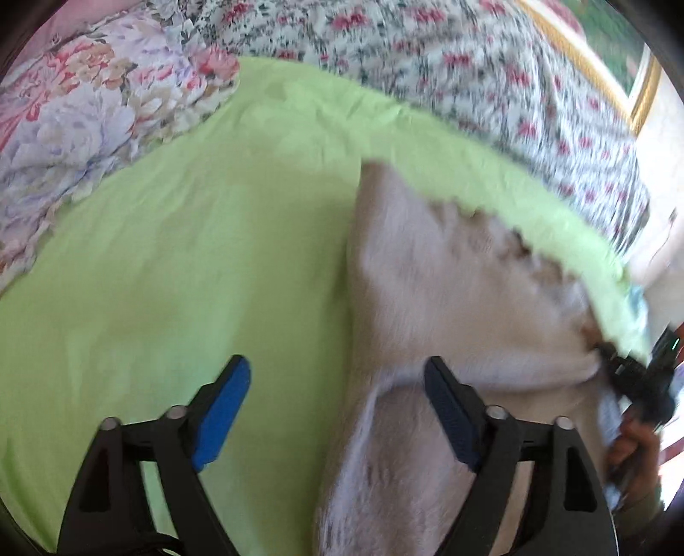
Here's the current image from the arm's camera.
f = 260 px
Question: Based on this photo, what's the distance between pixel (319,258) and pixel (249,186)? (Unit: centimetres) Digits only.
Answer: 10.7

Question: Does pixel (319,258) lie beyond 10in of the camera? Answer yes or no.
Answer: No.

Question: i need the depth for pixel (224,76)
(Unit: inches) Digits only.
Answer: 10.5

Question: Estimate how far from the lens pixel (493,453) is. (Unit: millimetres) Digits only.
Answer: 51

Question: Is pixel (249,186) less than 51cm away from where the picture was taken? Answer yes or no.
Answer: Yes.

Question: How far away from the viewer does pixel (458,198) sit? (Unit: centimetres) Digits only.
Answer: 33.6

